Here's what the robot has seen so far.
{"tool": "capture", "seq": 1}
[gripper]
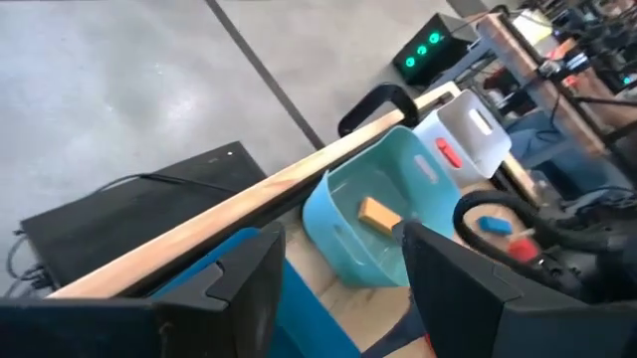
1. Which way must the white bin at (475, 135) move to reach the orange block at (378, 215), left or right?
Left
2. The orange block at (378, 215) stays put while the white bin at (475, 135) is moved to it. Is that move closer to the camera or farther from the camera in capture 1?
Closer
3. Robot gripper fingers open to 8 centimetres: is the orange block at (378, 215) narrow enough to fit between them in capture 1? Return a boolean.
True
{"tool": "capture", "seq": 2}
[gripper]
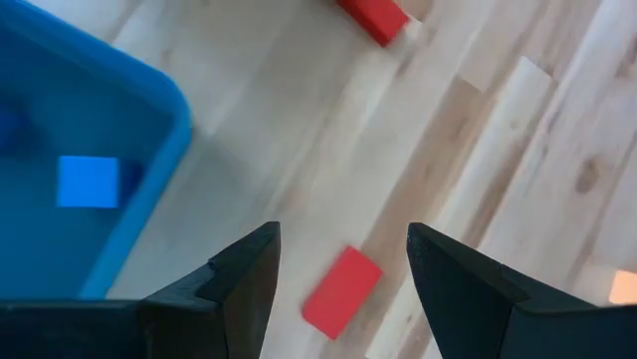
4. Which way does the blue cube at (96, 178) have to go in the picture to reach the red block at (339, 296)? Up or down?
Down
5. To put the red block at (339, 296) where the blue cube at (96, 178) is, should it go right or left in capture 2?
Left
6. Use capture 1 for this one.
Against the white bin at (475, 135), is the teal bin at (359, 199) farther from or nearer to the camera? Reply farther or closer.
Closer
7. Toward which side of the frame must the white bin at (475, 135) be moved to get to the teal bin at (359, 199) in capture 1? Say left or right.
Left
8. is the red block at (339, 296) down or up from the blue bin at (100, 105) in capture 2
Down
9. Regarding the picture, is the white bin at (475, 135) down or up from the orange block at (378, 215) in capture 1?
Up
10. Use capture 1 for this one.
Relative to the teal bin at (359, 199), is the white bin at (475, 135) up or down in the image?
Up
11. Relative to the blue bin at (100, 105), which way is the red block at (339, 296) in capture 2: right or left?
Right
